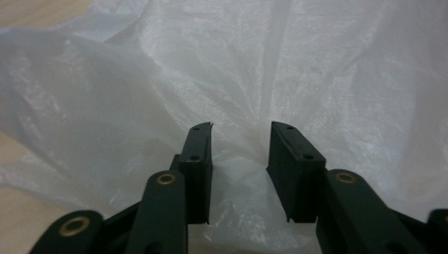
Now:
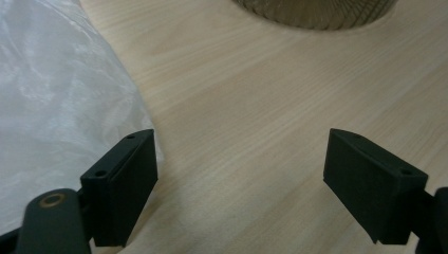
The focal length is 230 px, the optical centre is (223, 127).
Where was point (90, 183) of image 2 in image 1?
on the gripper
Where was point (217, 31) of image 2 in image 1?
out of view
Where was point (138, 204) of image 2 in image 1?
on the gripper
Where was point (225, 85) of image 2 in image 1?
out of view
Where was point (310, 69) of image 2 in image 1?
out of view
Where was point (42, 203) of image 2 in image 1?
on the gripper
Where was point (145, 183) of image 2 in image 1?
on the gripper
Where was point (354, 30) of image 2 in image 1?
out of view
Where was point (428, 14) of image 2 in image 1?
out of view
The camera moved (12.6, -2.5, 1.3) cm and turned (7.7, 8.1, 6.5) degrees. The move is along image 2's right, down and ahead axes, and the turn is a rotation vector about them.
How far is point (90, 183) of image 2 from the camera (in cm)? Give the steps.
In image 1: it moves with the camera, so can't triangulate
Depth ~ 6.2 cm
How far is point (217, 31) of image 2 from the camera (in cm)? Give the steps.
In image 1: out of view, so can't triangulate
Depth ~ 18.9 cm
